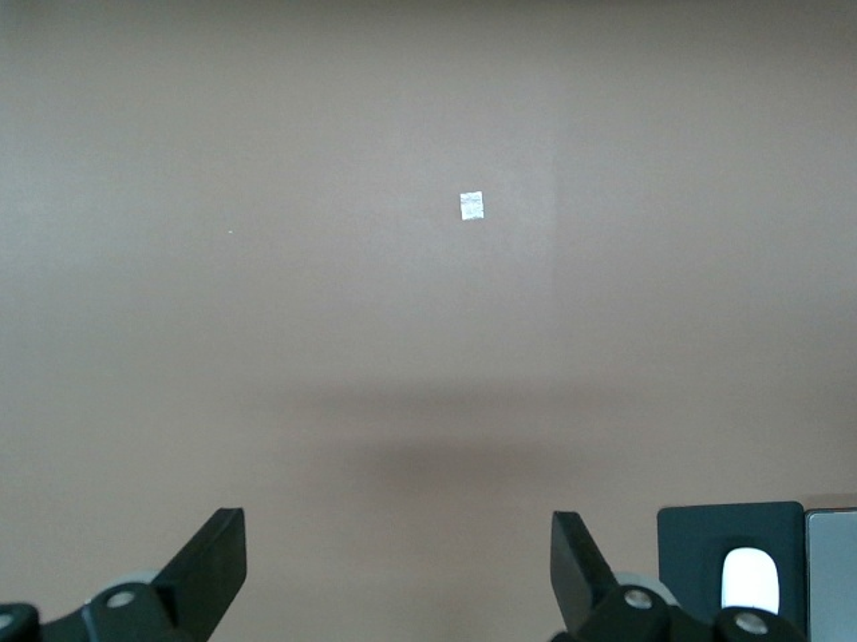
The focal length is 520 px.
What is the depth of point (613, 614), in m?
0.10
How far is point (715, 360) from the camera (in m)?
0.57
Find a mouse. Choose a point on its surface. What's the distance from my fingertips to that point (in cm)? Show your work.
Where the fingertips would meet: at (400, 522), depth ≈ 16.4 cm
Mouse: at (750, 582), depth ≈ 57.1 cm
Forward = object depth - fingertip depth = 57.1 - 16.4 = 40.7 cm
Right of the fingertips ≈ 36.3 cm
Down from the fingertips ≈ 22.2 cm
Total distance = sqrt(forward^2 + right^2 + down^2) = sqrt(40.7^2 + 36.3^2 + 22.2^2) = 58.9 cm
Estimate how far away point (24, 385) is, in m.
0.63
